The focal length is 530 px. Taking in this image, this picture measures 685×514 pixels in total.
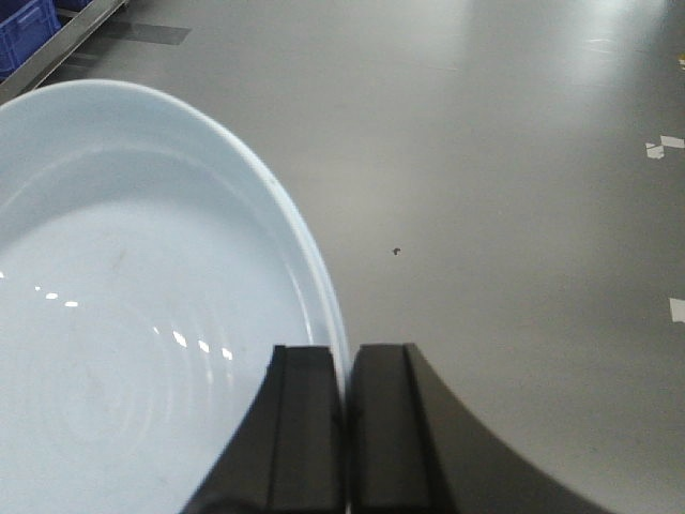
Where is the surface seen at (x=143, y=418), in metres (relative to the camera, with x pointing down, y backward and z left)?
(0.049, -0.148, 0.055)

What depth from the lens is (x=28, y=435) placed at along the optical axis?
0.152 meters

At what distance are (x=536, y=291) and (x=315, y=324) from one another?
1.259 metres

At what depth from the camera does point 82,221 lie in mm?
161

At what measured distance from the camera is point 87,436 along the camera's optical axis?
150 millimetres

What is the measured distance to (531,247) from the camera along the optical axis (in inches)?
54.35

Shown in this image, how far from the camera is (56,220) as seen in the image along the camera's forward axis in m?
0.163

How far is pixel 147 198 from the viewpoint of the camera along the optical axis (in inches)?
6.19

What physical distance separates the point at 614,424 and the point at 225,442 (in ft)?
3.845

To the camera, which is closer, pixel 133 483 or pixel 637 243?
pixel 133 483

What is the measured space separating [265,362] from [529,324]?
1.190 meters

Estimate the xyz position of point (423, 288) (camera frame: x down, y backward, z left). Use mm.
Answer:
(121, -1299, -200)

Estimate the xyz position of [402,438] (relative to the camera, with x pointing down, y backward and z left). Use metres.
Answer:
(0.032, -0.087, -0.010)

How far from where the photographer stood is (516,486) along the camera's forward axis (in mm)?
66

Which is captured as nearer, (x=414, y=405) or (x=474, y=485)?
(x=474, y=485)

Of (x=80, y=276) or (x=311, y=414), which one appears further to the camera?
(x=80, y=276)

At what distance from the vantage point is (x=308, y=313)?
133mm

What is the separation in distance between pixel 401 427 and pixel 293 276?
0.190ft

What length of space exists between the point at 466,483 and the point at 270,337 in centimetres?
8.2

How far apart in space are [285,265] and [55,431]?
0.271ft

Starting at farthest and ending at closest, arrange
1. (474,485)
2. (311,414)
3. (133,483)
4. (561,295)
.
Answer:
1. (561,295)
2. (133,483)
3. (311,414)
4. (474,485)

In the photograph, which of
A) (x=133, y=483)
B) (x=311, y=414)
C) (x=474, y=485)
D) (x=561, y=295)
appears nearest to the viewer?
(x=474, y=485)

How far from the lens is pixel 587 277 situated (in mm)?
1324
